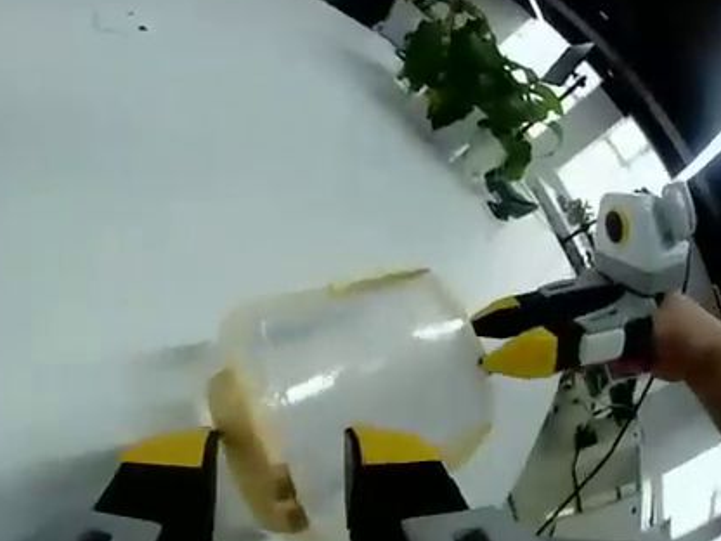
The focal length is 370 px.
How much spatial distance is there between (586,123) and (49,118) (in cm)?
621.6

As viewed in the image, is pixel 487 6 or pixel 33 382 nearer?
pixel 33 382

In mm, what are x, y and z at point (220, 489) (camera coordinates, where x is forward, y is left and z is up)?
(149, 64, -110)

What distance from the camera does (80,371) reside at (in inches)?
4.98

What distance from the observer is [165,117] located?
0.781 feet

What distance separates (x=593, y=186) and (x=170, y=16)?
589.9 centimetres

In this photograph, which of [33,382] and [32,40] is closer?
[33,382]

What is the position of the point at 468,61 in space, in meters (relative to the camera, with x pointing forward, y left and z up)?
(0.559, -0.208, 0.363)

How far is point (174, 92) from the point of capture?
0.846 feet

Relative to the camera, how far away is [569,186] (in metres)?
4.905

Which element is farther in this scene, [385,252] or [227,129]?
[385,252]

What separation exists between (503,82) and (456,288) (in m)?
0.412

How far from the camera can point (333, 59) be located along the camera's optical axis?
23.04 inches

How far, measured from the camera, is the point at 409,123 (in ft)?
2.194

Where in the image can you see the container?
(350, 375)

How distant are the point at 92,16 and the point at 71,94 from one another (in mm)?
145

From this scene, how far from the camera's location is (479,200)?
739 millimetres

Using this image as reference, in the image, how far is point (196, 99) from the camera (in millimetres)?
275
